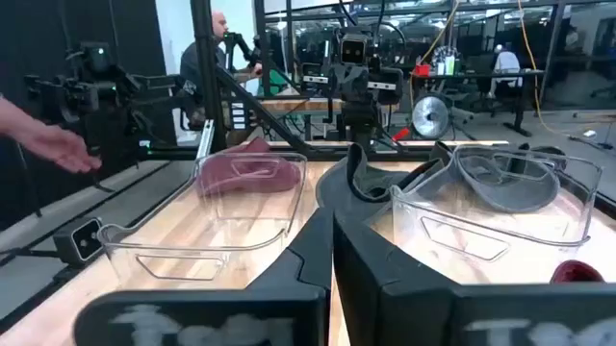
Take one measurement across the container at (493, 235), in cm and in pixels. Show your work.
Physical span ≈ 28.1 cm
Opposite edges: (393, 208), (588, 224)
Span in the image = sqrt((588 - 393)^2 + (224 - 208)^2) = 196 px
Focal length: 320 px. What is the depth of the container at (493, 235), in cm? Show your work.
Distance from the camera = focal length * physical span / span in the image = 320 * 28.1 / 196 = 45.9 cm
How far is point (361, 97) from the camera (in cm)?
56.5
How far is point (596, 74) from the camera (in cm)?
389.6
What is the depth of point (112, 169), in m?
3.183
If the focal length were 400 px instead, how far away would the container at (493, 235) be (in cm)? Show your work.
Distance from the camera = focal length * physical span / span in the image = 400 * 28.1 / 196 = 57.3 cm
